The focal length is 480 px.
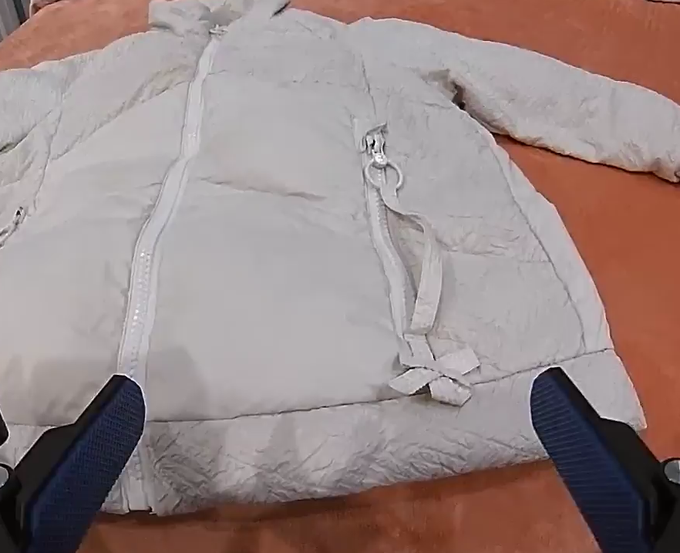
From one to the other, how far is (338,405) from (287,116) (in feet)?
0.804

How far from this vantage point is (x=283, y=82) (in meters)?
0.409

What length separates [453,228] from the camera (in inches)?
11.84

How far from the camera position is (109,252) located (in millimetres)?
271

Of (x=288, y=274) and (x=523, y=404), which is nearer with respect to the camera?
(x=523, y=404)

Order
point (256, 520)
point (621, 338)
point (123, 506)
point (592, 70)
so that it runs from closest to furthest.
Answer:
point (123, 506)
point (256, 520)
point (621, 338)
point (592, 70)

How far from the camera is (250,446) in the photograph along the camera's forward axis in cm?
19.6

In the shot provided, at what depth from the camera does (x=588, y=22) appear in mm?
678

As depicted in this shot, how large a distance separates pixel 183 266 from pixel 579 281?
23.8 cm

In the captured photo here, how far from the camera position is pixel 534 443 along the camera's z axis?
193 millimetres

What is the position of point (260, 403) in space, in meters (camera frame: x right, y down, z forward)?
(-0.036, 0.059, 0.209)

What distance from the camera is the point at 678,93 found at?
1.681 feet

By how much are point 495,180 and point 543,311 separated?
0.402ft

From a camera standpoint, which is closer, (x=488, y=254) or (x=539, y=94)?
(x=488, y=254)

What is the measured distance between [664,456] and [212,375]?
263 mm

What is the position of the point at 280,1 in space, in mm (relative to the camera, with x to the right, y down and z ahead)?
(-83, -377, 569)

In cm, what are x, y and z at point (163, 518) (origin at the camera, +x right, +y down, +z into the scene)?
(-9.6, 13.5, 22.2)

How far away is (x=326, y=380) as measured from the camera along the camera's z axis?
0.215 metres

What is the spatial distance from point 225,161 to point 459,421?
25.0cm

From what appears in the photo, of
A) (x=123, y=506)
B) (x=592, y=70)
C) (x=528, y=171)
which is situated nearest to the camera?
(x=123, y=506)

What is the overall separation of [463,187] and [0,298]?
33.1 centimetres

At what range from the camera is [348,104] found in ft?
1.235

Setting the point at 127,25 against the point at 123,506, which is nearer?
the point at 123,506
